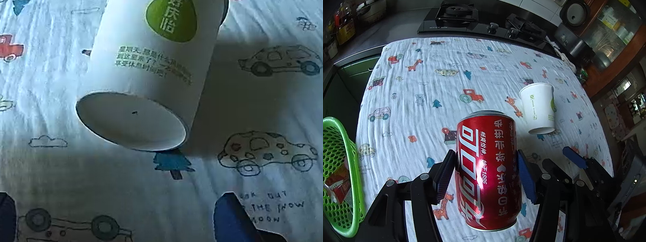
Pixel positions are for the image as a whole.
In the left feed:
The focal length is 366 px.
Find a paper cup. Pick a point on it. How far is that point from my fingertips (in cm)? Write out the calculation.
Where the fingertips would meet: at (114, 206), depth ≈ 12.9 cm
Paper cup: at (154, 53), depth ≈ 14.7 cm
Forward = object depth - fingertip depth = 14.7 - 12.9 = 1.8 cm
Right of the fingertips ≈ 1.7 cm
Down from the fingertips ≈ -5.8 cm
Distance = sqrt(forward^2 + right^2 + down^2) = sqrt(1.8^2 + 1.7^2 + (-5.8)^2) = 6.3 cm
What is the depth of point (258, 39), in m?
0.221
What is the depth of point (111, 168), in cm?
17.9
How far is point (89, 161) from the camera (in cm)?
18.4
